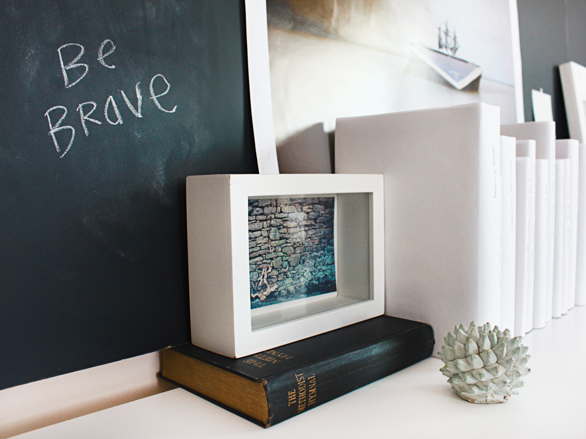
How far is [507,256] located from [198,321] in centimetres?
43

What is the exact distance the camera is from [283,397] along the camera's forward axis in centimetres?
47

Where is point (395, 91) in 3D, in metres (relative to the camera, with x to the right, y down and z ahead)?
(0.20, -0.24, 0.91)

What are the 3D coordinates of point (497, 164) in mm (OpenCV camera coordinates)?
(272, -73, 633)

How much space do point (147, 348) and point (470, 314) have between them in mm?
412

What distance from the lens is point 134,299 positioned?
551 millimetres

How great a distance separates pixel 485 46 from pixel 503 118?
0.60ft

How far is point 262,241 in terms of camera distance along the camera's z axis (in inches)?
22.8

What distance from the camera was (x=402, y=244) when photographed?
69 centimetres

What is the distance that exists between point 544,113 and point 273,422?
4.32 feet

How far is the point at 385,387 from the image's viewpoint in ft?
1.83

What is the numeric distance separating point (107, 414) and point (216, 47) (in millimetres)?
458

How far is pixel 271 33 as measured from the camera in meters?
0.69

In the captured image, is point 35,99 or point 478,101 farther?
point 478,101

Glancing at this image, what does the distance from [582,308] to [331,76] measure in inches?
25.6

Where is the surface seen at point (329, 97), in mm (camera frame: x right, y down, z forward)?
(59, -199, 776)

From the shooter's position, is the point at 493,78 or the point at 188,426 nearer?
the point at 188,426

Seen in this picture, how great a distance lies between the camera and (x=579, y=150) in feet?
3.09

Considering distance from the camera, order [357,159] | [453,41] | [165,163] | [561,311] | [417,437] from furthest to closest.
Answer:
1. [453,41]
2. [561,311]
3. [357,159]
4. [165,163]
5. [417,437]

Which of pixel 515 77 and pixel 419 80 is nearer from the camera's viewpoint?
pixel 419 80

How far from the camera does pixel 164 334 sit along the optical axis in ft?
1.91

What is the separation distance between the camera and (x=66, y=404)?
523 mm

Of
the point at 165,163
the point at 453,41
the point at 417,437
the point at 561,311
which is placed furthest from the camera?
the point at 453,41
